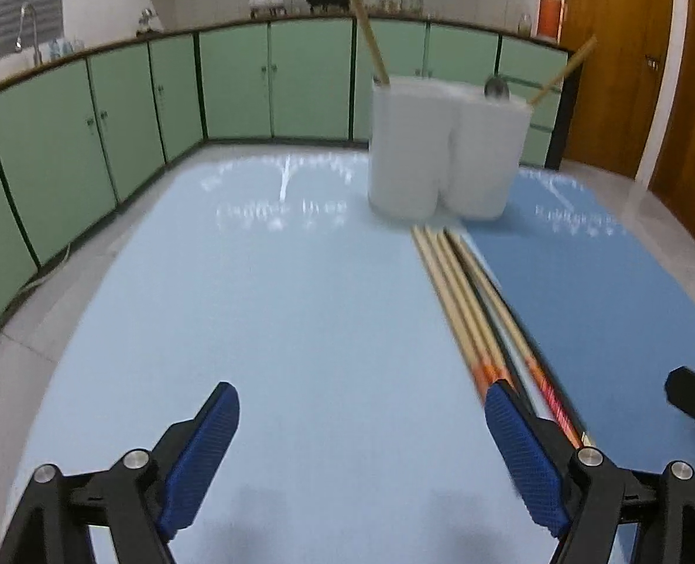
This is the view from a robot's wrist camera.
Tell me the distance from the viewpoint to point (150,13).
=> Approx. 158 cm.
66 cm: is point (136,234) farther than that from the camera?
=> No.
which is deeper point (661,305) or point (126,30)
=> Point (126,30).
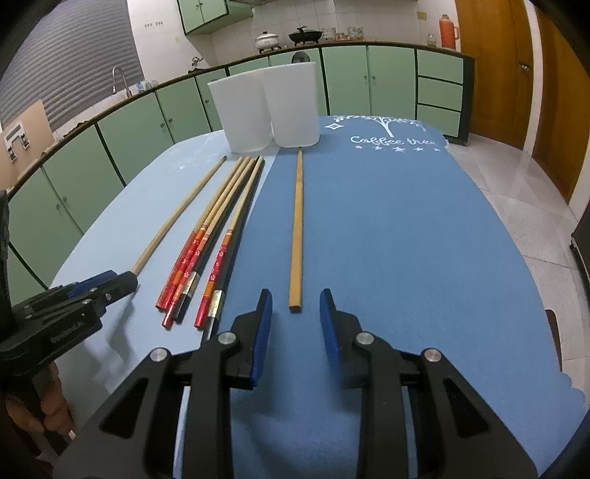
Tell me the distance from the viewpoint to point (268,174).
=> Approx. 26 cm.
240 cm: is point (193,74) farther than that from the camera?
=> No.
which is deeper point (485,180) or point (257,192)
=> Point (485,180).
